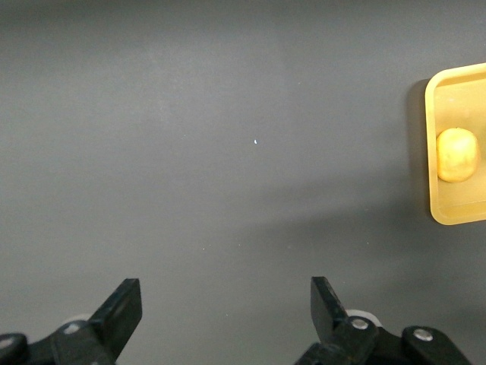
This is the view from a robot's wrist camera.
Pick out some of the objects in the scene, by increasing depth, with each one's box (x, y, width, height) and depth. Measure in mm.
yellow lemon: [437, 128, 43, 54]; 464 mm
yellow plastic tray: [425, 63, 61, 162]; 497 mm

